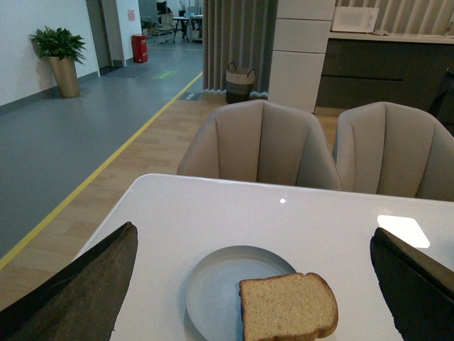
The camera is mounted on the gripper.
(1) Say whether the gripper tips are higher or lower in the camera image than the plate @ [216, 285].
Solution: higher
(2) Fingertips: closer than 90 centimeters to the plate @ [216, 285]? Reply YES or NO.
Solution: YES
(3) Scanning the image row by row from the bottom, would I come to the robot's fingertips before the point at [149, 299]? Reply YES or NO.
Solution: NO
